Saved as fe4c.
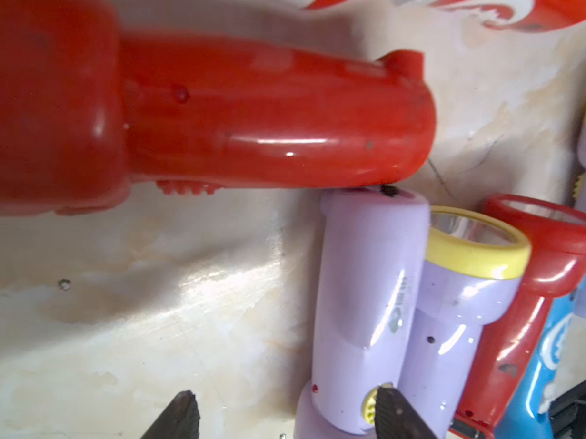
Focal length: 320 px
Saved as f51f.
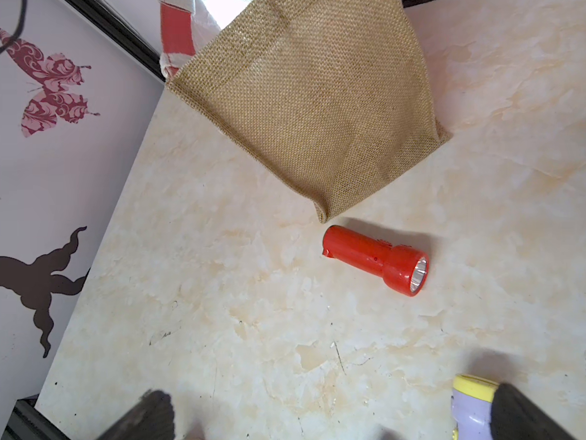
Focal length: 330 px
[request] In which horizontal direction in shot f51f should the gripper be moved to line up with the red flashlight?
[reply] Right.
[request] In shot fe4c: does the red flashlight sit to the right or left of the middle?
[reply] Left.
